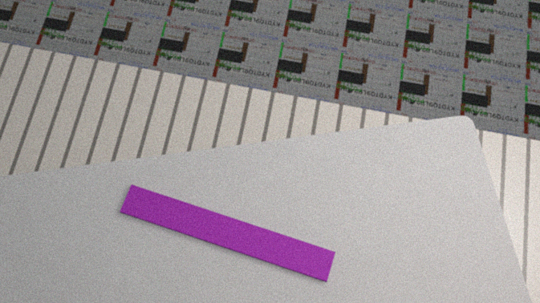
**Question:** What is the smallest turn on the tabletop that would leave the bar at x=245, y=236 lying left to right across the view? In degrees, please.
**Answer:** roughly 18 degrees

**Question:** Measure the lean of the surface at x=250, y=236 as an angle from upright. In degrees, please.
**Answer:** roughly 90 degrees

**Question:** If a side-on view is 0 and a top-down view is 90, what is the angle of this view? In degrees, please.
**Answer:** roughly 66 degrees

